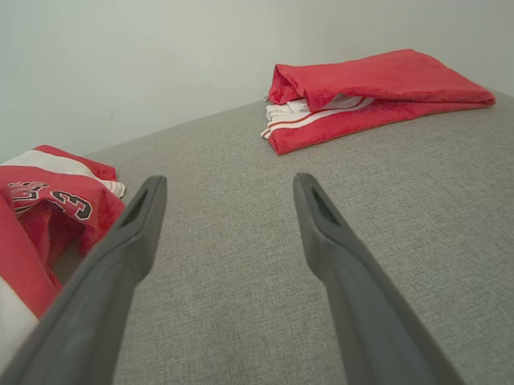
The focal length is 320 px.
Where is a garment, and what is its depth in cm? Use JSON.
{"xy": [337, 99], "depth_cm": 32.1}
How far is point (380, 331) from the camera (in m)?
0.062
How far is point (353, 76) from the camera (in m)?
0.327
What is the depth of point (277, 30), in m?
0.565
